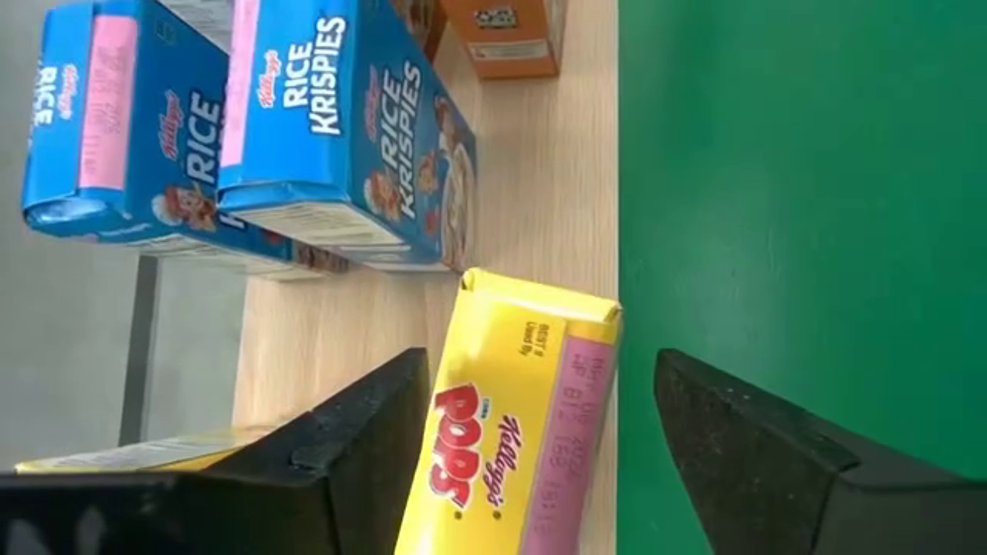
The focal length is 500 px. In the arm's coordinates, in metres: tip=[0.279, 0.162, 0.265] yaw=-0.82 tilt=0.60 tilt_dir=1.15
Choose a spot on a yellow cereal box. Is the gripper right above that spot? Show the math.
Yellow cereal box: at (526, 367)
Where the gripper would land: (544, 369)
Offset right in the image ≈ -0.002 m
Offset up in the image ≈ 0.001 m
Image right, in the arm's axes = (cos(yaw), sin(yaw)) = (cos(-0.82), sin(-0.82)) = (0.682, -0.731)
Image up, in the arm's axes = (-sin(yaw), cos(yaw)) = (0.731, 0.682)
Move = offset right × image right + offset up × image up = -0.002 × (0.682, -0.731) + 0.001 × (0.731, 0.682) = (-0.001, 0.002) m
New position = tip + move = (0.279, 0.162) + (-0.001, 0.002) = (0.278, 0.164) m
Distance to move = √((-0.001)² + 0.002²) = 0.002 m
Lined up (within 0.02 m)? 0.002 < 0.02, so yes
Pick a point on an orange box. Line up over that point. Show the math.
Orange box: at (509, 30)
Where the gripper would land: (544, 369)
Offset right in the image ≈ -0.025 m
Offset up in the image ≈ 0.142 m
Image right, in the arm's axes = (cos(yaw), sin(yaw)) = (cos(-0.82), sin(-0.82)) = (0.682, -0.731)
Image up, in the arm's axes = (-sin(yaw), cos(yaw)) = (0.731, 0.682)
Move = offset right × image right + offset up × image up = -0.025 × (0.682, -0.731) + 0.142 × (0.731, 0.682) = (0.087, 0.115) m
New position = tip + move = (0.279, 0.162) + (0.087, 0.115) = (0.366, 0.277) m
Distance to move = √(0.087² + 0.115²) = 0.144 m
Lined up before the move (within 0.02 m)? 0.144 ≥ 0.02, so no
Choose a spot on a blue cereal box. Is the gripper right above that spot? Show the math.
Blue cereal box: at (347, 174)
Where the gripper would land: (544, 369)
Offset right in the image ≈ -0.051 m
Offset up in the image ≈ 0.050 m
Image right, in the arm's axes = (cos(yaw), sin(yaw)) = (cos(-0.82), sin(-0.82)) = (0.682, -0.731)
Image up, in the arm's axes = (-sin(yaw), cos(yaw)) = (0.731, 0.682)
Move = offset right × image right + offset up × image up = -0.051 × (0.682, -0.731) + 0.050 × (0.731, 0.682) = (0.002, 0.071) m
New position = tip + move = (0.279, 0.162) + (0.002, 0.071) = (0.281, 0.233) m
Distance to move = √(0.002² + 0.071²) = 0.071 m
Lined up (within 0.02 m)? 0.071 ≥ 0.02, so no
